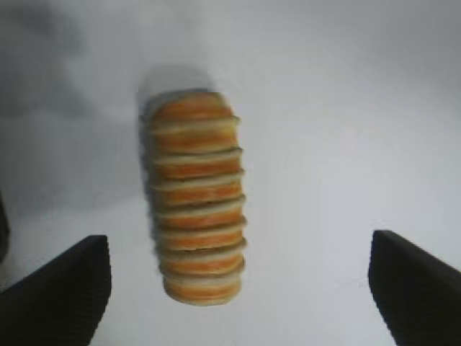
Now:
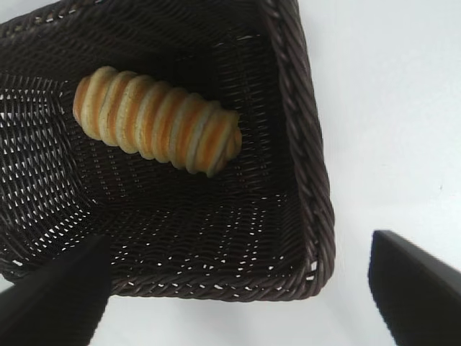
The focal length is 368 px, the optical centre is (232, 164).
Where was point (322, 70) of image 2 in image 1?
out of view
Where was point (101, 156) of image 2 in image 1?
out of view
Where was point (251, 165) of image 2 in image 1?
out of view
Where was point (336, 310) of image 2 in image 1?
out of view
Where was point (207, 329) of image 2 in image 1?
out of view
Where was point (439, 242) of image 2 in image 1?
[146, 288]
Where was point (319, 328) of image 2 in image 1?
out of view
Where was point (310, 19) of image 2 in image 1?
out of view
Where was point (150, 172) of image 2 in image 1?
out of view
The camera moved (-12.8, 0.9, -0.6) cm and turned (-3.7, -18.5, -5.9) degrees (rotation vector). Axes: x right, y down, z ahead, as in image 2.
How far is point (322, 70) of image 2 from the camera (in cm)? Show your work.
Match in image 1: out of view, so can't triangulate
Estimated depth ≈ 26.8 cm
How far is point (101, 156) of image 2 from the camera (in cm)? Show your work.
Match in image 1: out of view, so can't triangulate
Estimated depth ≈ 32.0 cm
